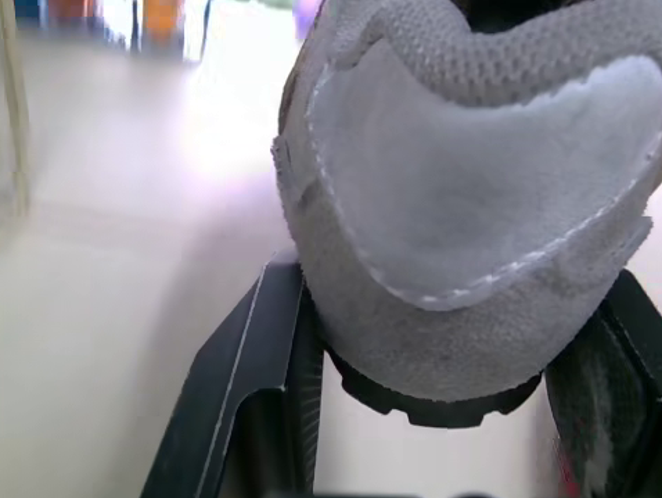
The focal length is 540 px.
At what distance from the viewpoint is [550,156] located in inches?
2.17

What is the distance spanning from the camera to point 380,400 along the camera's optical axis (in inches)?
3.01

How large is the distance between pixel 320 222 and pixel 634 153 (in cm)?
3.6

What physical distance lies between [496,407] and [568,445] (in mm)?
12

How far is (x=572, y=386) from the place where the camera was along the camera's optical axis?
73 millimetres

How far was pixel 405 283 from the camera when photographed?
0.200ft

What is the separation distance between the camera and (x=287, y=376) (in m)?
0.063

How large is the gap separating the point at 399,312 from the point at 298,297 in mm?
15

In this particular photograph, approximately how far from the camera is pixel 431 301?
61mm

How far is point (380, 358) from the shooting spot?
70 millimetres

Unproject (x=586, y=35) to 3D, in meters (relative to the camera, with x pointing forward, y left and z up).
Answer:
(0.054, -0.026, 0.022)

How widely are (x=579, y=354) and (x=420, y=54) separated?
4.4 centimetres

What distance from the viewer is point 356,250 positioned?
62mm

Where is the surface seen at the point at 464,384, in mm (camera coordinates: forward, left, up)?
(67, -17, -17)

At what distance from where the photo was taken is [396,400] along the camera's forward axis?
75 millimetres

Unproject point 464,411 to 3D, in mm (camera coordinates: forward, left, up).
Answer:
(73, -18, -22)

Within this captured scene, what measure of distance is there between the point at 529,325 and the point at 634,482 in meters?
0.024
